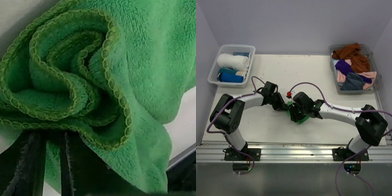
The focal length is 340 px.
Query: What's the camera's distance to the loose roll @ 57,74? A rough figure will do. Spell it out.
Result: Twelve centimetres
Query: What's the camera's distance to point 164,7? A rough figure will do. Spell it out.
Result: Sixteen centimetres
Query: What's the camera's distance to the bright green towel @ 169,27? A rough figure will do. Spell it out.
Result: Eighteen centimetres
